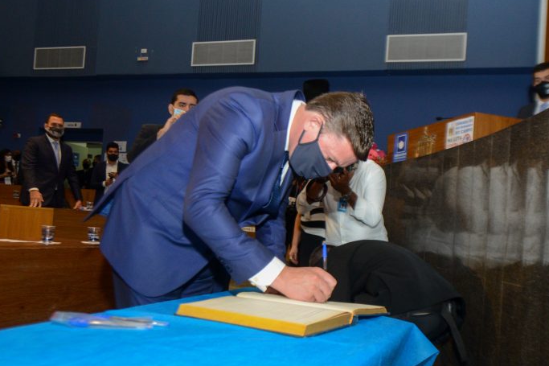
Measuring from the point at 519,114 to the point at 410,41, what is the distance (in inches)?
150

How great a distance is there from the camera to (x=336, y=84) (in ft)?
27.8

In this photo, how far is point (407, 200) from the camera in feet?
12.1

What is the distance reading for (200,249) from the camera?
1479 mm

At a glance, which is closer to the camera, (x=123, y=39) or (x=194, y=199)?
(x=194, y=199)

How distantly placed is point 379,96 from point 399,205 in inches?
179

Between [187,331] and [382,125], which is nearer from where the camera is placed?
[187,331]

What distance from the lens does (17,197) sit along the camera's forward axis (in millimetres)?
6794

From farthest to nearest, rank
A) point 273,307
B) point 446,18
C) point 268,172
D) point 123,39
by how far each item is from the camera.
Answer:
point 123,39 > point 446,18 > point 268,172 > point 273,307

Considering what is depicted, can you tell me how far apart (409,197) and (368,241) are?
156 cm

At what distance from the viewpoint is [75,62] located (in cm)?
969

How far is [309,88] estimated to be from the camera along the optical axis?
4449mm

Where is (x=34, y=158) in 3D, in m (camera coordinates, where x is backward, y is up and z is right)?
(-5.14, 0.23, -2.26)

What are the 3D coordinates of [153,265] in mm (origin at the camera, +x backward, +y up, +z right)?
(-1416, -215, -313)

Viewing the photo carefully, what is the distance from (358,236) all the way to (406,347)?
6.41ft

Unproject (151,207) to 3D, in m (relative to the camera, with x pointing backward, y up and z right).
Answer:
(-1.44, -0.06, -0.33)

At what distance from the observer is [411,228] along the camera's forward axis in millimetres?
3549

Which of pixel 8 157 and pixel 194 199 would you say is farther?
pixel 8 157

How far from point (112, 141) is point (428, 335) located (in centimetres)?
858

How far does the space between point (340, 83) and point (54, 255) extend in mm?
6392

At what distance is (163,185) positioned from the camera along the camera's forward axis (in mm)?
1452

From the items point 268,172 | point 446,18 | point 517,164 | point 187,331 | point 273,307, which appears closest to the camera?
point 187,331

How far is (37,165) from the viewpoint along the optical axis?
5.16m
